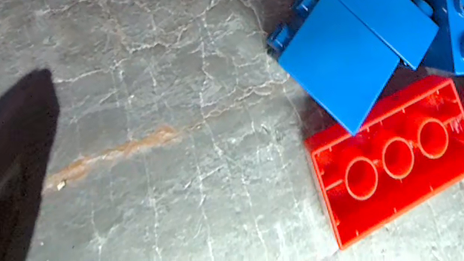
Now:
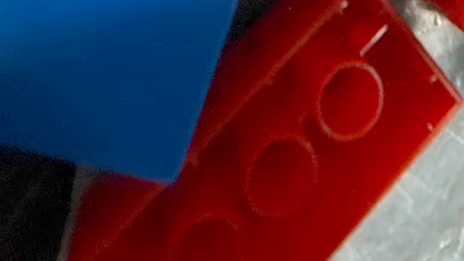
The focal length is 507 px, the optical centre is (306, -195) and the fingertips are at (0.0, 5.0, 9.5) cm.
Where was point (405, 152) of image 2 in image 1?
[453, 174]
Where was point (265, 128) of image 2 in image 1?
[394, 132]
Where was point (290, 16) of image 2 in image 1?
[412, 90]
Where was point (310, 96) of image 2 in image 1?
[415, 127]
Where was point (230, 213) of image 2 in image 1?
[373, 162]
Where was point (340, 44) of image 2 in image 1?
[432, 110]
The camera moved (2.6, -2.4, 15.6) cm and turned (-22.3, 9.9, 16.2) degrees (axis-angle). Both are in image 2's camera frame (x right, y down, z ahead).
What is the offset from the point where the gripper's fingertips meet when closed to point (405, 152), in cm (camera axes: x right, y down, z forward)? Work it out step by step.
Match in image 1: (453, 174)
Lens distortion: small
Corrected for the turn = (453, 174) rotated by (22.3, -9.9, -16.2) degrees = (400, -109)
Shift in y = -109 − 152 = -261 px
Pixels from centre = -109 − (-195) = 86 px
Depth = (focal length × move down − pixels from centre × move ahead) / shift = (507 × (-2.4) − 86 × 15.6) / (-261) = (-1216.8 − 1341.6) / (-261) = -2558.4 / (-261) = 9.8 cm
Right of the camera ≈ 1.9 cm
Down from the camera ≈ 6.3 cm
Offset = (right, down, depth) − fingertips = (1.9, 6.3, 9.8) − (0.0, 5.0, 9.5) = (1.9, 1.3, 0.3) cm
Between the fingers? maybe
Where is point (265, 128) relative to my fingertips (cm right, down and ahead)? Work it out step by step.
Match in image 1: (394, 132)
Lens distortion: small
Corrected for the turn = (394, 132) rotated by (22.3, -9.9, -16.2) degrees = (348, -122)
Shift in y = -122 − 128 = -250 px
Pixels from centre = -122 − (-195) = 73 px
Depth = (focal length × move down − pixels from centre × move ahead) / shift = (507 × (-2.4) − 73 × 15.6) / (-250) = (-1216.8 − 1138.8) / (-250) = -2355.6 / (-250) = 9.4 cm
Right of the camera ≈ -0.7 cm
Down from the camera ≈ 5.6 cm
Offset = (right, down, depth) − fingertips = (-0.7, 5.6, 9.4) − (0.0, 5.0, 9.5) = (-0.7, 0.6, -0.1) cm
Between the fingers? yes
